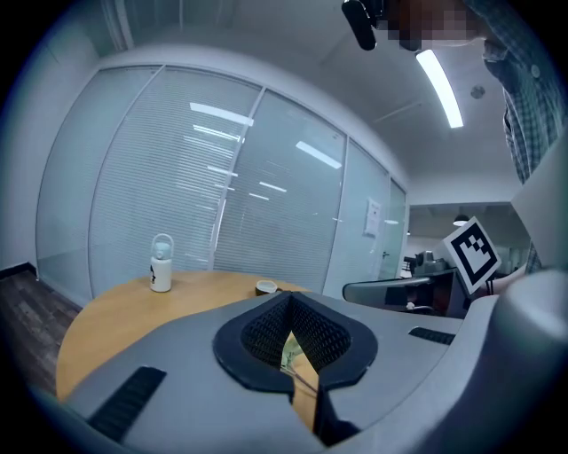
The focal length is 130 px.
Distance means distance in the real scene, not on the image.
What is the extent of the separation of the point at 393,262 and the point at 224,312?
9.470ft

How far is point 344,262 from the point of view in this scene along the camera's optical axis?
1.411 meters

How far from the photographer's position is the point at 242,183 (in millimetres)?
913

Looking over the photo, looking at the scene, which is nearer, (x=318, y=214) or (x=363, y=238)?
(x=318, y=214)

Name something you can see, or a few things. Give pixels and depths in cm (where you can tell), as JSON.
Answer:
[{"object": "glass wall", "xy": [265, 177]}, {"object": "paper notice", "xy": [373, 216], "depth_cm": 162.4}]

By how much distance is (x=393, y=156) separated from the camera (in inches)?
76.47

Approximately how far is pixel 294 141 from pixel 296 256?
1022 mm

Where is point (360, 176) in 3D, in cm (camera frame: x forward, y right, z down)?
(148.4, 90.9, -61.1)

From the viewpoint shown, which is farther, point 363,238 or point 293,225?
point 363,238

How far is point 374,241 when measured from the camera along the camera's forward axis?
1666mm

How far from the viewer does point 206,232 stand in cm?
81.8

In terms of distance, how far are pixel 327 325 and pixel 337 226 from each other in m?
1.359

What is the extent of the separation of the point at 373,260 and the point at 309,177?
1.478 meters

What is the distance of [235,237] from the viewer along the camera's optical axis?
90.9 cm

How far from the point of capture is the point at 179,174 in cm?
72.0

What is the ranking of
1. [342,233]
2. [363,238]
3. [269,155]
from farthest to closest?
[363,238]
[342,233]
[269,155]

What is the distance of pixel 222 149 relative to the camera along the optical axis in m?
0.832

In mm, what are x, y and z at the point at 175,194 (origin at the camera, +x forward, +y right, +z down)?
(718, -735, -207)
